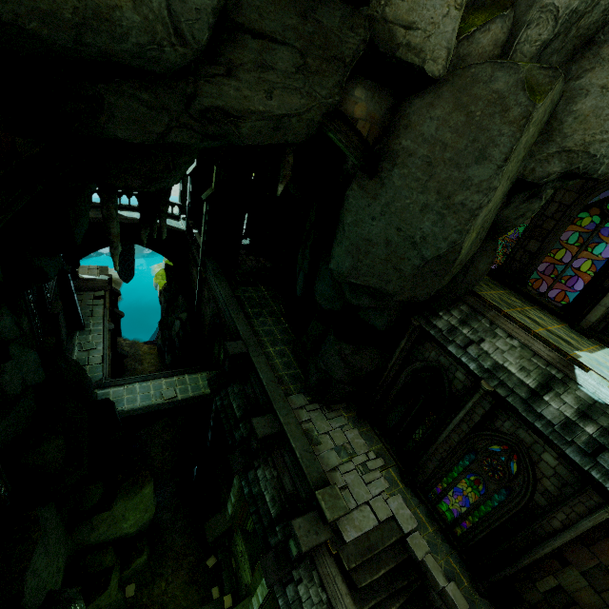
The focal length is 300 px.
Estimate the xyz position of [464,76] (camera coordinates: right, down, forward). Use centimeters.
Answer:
(354, -504, 673)

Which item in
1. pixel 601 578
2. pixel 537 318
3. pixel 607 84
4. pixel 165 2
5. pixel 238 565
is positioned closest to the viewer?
pixel 165 2

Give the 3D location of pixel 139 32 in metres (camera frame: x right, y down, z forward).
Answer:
(-2.01, -3.31, 3.71)

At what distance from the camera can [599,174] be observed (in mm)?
7520

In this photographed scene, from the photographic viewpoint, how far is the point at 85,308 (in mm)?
25453

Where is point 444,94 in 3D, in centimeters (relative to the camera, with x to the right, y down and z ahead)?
(320, -478, 693)

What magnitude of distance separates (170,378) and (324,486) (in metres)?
15.3

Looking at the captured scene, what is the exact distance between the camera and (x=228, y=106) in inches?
226

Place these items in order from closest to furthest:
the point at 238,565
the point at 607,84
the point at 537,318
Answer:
1. the point at 607,84
2. the point at 537,318
3. the point at 238,565

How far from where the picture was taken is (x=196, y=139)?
19.7 feet

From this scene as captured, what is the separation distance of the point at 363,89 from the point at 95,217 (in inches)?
956

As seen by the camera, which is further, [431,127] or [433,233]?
[433,233]

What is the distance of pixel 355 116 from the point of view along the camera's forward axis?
713cm

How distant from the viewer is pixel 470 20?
6797mm

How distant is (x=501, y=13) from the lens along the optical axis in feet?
21.3

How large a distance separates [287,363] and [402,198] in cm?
1067

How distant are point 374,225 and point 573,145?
4.89m

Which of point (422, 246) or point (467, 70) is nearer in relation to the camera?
point (467, 70)

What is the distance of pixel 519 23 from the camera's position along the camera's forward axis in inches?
253

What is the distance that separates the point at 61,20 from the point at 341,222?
763 centimetres

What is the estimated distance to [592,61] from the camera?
671cm

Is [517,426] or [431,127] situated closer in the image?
[431,127]

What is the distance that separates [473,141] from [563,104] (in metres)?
2.45
